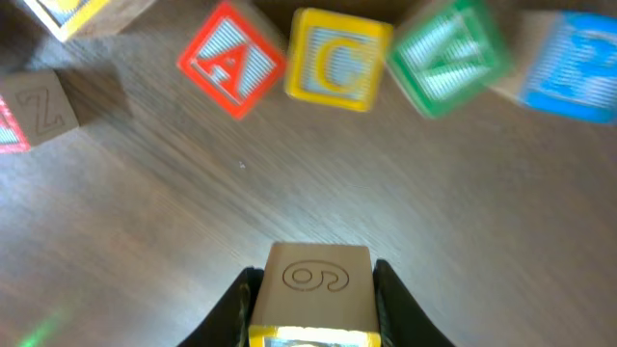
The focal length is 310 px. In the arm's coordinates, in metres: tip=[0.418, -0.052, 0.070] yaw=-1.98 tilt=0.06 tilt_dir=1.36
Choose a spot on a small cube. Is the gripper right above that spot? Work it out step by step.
Small cube: at (37, 115)
Going straight down, the gripper lands at: (316, 173)
Gap right in the picture ≈ -0.124 m
Gap up in the picture ≈ 0.033 m
Picture right, in the arm's axes = (cos(yaw), sin(yaw)) = (cos(-1.98), sin(-1.98)) = (-0.398, -0.917)
Picture up, in the arm's axes = (-sin(yaw), cos(yaw)) = (0.917, -0.398)
Move = gap right × picture right + gap up × picture up = -0.124 × (-0.398, -0.917) + 0.033 × (0.917, -0.398) = (0.080, 0.101) m
Goal = tip + move = (0.418, -0.052) + (0.080, 0.101) = (0.498, 0.049) m
Distance to move = √(0.080² + 0.101²) = 0.129 m
Lined up (within 0.02 m)? 0.129 ≥ 0.02, so no
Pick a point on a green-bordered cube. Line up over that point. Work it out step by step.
Green-bordered cube: at (448, 59)
Going straight down, the gripper lands at: (316, 173)
Gap right in the picture ≈ 0.045 m
Gap up in the picture ≈ 0.061 m
Picture right, in the arm's axes = (cos(yaw), sin(yaw)) = (cos(-1.98), sin(-1.98)) = (-0.398, -0.917)
Picture up, in the arm's axes = (-sin(yaw), cos(yaw)) = (0.917, -0.398)
Move = gap right × picture right + gap up × picture up = 0.045 × (-0.398, -0.917) + 0.061 × (0.917, -0.398) = (0.038, -0.066) m
Goal = tip + move = (0.418, -0.052) + (0.038, -0.066) = (0.456, -0.118) m
Distance to move = √(0.038² + (-0.066)²) = 0.076 m
Lined up before moving (within 0.02 m)? 0.076 ≥ 0.02, so no
